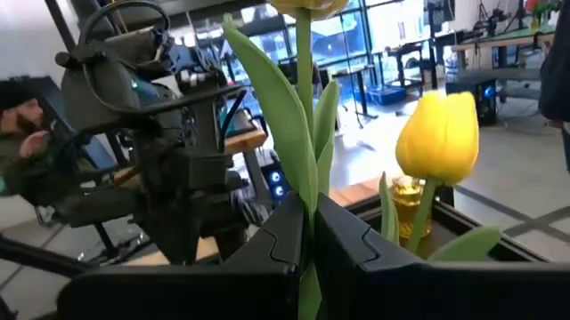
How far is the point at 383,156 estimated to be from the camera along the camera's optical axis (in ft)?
10.039

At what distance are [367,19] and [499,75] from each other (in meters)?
2.227

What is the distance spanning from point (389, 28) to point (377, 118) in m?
1.495

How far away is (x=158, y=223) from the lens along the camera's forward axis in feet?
1.007

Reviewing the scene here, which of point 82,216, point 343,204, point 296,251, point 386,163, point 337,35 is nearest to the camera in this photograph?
point 296,251

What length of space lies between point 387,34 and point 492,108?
86.25 inches

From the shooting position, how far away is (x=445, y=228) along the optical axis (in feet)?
1.613

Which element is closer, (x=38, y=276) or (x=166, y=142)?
(x=166, y=142)

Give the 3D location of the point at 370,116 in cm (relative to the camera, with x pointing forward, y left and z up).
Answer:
(453.5, -137.2, 63.8)

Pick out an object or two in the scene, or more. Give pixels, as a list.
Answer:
- yellow tulip (306, 133)

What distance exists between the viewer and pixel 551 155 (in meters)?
2.231

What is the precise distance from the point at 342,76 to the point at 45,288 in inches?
169.38

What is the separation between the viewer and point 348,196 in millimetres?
654

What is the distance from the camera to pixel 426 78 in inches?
177.18

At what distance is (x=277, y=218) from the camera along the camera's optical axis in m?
0.081

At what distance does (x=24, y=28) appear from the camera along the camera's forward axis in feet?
10.453

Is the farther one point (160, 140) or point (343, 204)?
point (343, 204)

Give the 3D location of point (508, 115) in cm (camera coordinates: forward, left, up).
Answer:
(321.2, -253.5, 47.6)
